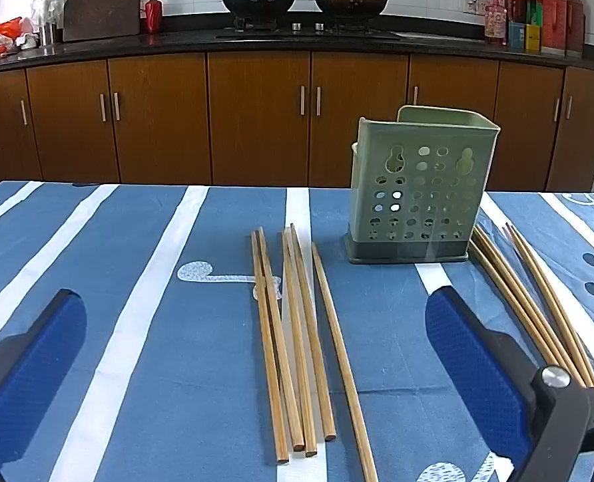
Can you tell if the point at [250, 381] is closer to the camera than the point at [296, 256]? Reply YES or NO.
YES
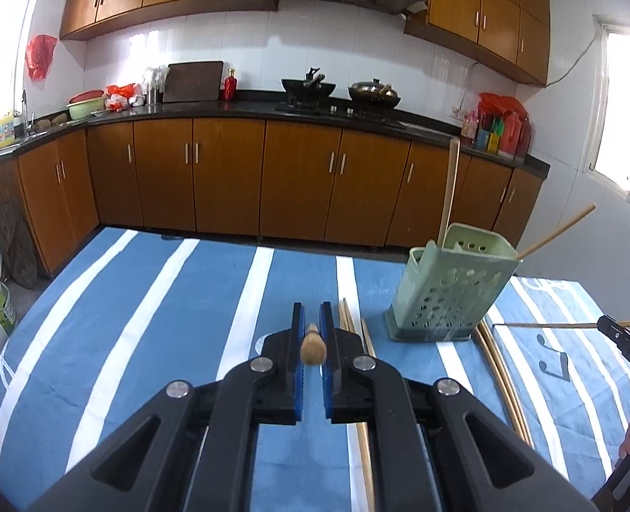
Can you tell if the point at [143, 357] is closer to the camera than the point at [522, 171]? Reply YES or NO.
YES
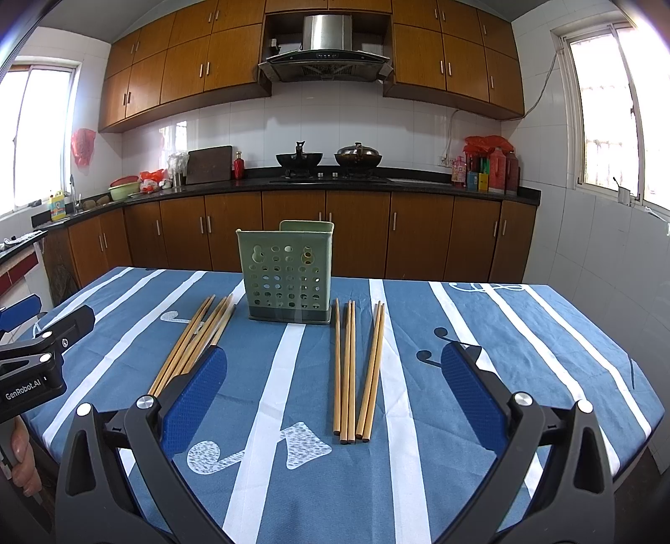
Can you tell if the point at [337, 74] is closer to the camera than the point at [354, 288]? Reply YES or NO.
NO
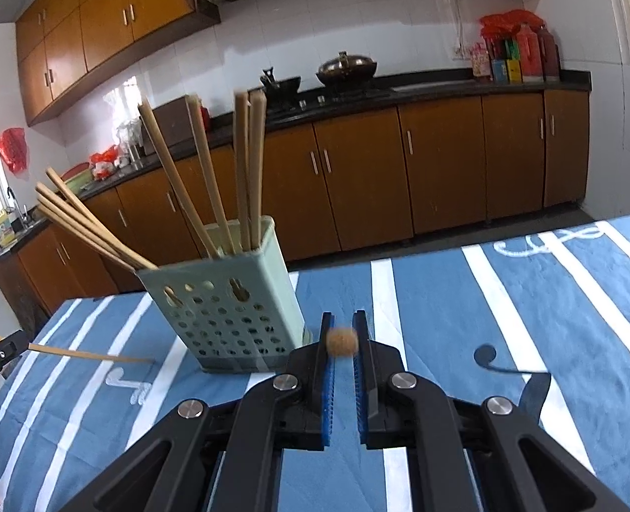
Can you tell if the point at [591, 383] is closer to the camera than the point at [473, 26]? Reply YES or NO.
YES
